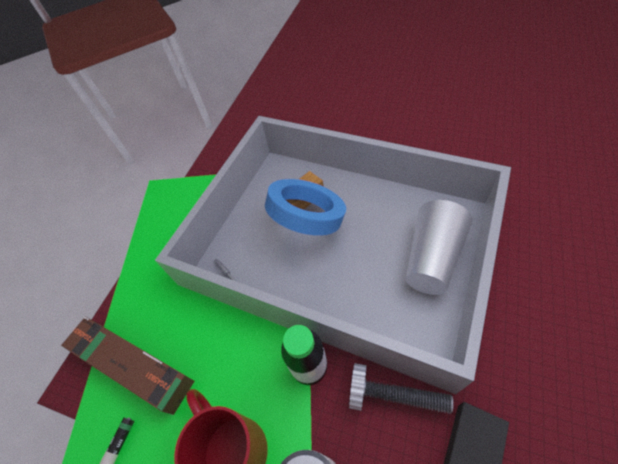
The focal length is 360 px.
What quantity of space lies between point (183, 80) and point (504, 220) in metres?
1.764

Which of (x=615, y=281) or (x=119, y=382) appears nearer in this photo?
(x=119, y=382)

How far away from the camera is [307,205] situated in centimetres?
58.3

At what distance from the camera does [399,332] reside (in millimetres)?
460

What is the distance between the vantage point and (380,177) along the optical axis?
603mm

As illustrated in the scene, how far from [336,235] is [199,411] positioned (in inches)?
11.84

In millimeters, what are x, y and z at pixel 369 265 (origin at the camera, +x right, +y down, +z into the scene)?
(87, 48, 517)

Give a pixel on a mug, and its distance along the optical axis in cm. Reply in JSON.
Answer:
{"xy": [219, 436], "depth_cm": 41.5}

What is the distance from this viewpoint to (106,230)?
1.392 meters

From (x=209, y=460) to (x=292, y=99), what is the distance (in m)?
0.643

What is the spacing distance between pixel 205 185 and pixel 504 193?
475mm

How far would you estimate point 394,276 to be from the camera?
19.85 inches

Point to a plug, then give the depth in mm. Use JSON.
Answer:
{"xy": [223, 268], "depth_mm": 529}

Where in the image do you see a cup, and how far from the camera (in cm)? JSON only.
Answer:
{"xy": [437, 245], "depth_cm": 44.9}

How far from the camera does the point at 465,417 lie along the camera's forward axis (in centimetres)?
37.8

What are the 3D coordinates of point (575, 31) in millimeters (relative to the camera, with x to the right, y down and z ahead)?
(581, -436, 782)

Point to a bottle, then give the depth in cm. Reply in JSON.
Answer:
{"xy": [304, 355], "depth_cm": 36.0}

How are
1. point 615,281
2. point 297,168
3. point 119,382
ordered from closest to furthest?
point 119,382, point 615,281, point 297,168

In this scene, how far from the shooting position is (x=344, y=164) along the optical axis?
2.006 ft

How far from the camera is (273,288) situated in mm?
513

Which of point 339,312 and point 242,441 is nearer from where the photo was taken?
point 242,441
